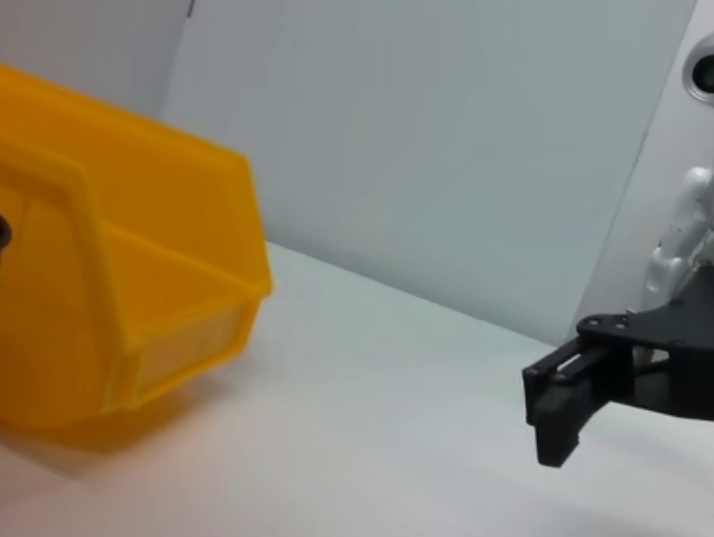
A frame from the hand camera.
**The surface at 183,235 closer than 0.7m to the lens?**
Yes

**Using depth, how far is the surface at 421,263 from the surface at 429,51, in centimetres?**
17.8

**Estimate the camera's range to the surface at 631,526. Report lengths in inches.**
20.7

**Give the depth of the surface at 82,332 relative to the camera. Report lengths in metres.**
0.391

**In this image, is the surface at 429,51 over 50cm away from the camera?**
Yes

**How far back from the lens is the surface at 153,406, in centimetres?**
48.8

